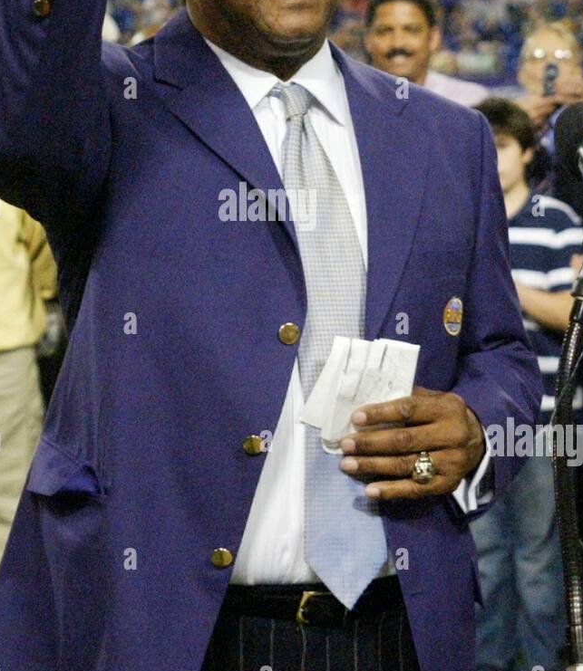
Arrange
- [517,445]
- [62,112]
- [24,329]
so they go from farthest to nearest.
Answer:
[24,329], [517,445], [62,112]

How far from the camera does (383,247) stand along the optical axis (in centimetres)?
215

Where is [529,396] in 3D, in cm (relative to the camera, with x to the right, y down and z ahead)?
(31, 8, 224)

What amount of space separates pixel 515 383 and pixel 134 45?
0.67 m

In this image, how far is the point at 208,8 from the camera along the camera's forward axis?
2.21m

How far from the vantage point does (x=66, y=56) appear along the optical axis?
187 centimetres

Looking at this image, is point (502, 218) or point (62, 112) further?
point (502, 218)

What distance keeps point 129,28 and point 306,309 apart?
1144cm

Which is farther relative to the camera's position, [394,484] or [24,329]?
[24,329]

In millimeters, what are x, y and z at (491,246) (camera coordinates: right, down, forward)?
(268, -119, 2306)

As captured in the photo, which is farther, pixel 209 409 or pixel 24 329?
pixel 24 329

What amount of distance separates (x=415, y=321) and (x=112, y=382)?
1.28ft

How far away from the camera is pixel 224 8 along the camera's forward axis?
2.17 m

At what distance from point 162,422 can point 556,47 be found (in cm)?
398

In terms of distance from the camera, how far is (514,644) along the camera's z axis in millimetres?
5270

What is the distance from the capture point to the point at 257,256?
2.09 m

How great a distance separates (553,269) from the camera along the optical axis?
504 cm

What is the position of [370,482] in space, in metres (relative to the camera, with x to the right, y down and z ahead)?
(0.09, 0.17, 2.04)

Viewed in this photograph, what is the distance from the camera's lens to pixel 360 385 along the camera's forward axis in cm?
201

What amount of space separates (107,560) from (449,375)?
0.51m

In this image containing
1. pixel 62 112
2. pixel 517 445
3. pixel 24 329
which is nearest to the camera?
pixel 62 112

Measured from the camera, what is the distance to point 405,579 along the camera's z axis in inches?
82.4

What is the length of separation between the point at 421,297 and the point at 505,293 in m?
0.18
